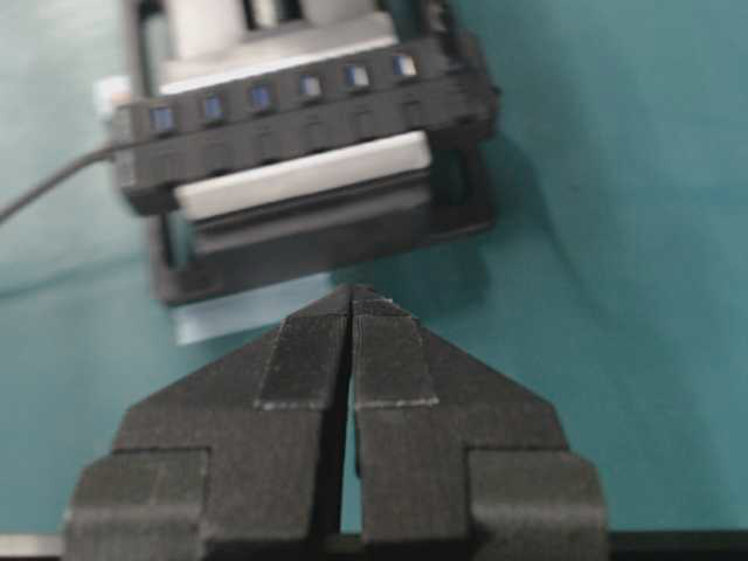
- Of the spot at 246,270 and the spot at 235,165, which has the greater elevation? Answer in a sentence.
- It's the spot at 235,165.
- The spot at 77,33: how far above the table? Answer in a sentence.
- Its height is 0.000 metres.
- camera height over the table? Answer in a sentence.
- The camera is at 0.325 metres.
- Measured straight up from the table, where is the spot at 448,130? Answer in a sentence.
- It's 0.049 metres up.
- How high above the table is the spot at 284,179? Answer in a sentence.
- Its height is 0.056 metres.
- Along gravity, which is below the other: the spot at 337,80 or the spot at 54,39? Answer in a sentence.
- The spot at 54,39 is lower.
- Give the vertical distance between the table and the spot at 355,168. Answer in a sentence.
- Its height is 0.056 metres.
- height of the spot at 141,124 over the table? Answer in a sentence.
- Its height is 0.058 metres.
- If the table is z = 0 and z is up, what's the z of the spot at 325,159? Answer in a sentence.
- It's 0.055 metres up.
